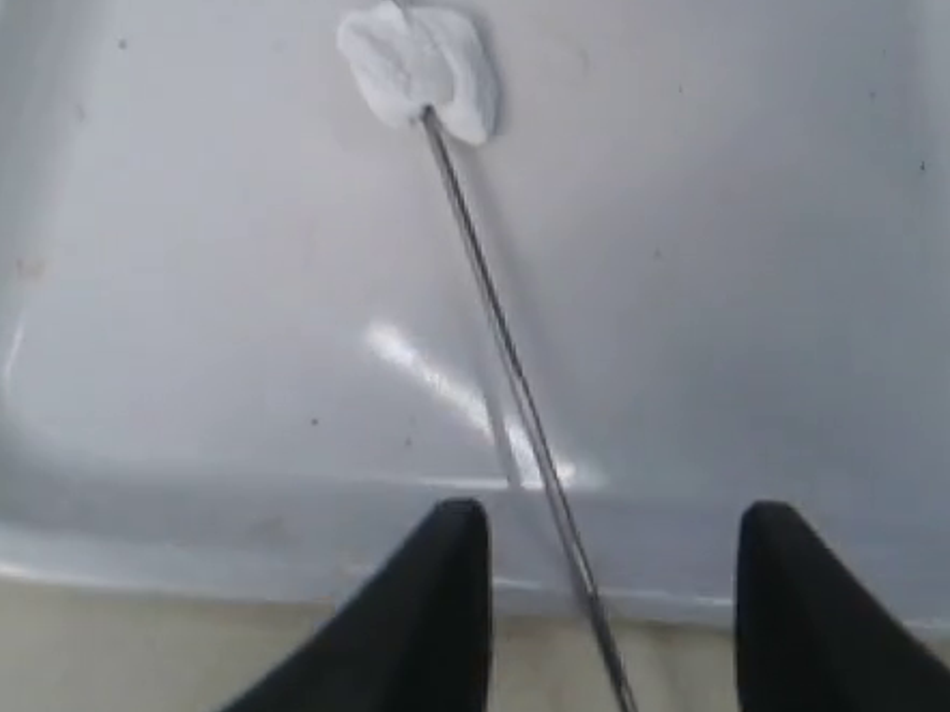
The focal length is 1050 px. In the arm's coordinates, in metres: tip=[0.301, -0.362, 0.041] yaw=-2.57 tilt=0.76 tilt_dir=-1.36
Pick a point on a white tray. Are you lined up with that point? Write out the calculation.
White tray: pixel (211, 375)
Spot straight below the gripper: (531, 598)
Gap right in the image ≈ -0.048 m
Gap up in the image ≈ 0.032 m
Image right, in the arm's axes = (cos(yaw), sin(yaw)) = (cos(-2.57), sin(-2.57)) = (-0.841, -0.541)
Image up, in the arm's axes = (-sin(yaw), cos(yaw)) = (0.541, -0.841)
Move = gap right × image right + gap up × image up = -0.048 × (-0.841, -0.541) + 0.032 × (0.541, -0.841) = (0.058, -0.001) m
Target = tip + move = (0.301, -0.362) + (0.058, -0.001) = (0.359, -0.363) m
Distance to move = √(0.058² + (-0.001)²) = 0.058 m
Lined up (within 0.02 m)? 0.058 ≥ 0.02, so no
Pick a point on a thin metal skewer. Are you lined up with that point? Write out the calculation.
Thin metal skewer: pixel (579, 566)
Spot straight below the gripper: (531, 598)
Gap right in the image ≈ 0.008 m
Gap up in the image ≈ 0.005 m
Image right, in the arm's axes = (cos(yaw), sin(yaw)) = (cos(-2.57), sin(-2.57)) = (-0.841, -0.541)
Image up, in the arm's axes = (-sin(yaw), cos(yaw)) = (0.541, -0.841)
Move = gap right × image right + gap up × image up = 0.008 × (-0.841, -0.541) + 0.005 × (0.541, -0.841) = (-0.004, -0.009) m
Target = tip + move = (0.301, -0.362) + (-0.004, -0.009) = (0.297, -0.371) m
Distance to move = √((-0.004)² + (-0.009)²) = 0.010 m
Lined up (within 0.02 m)? 0.010 < 0.02, so yes
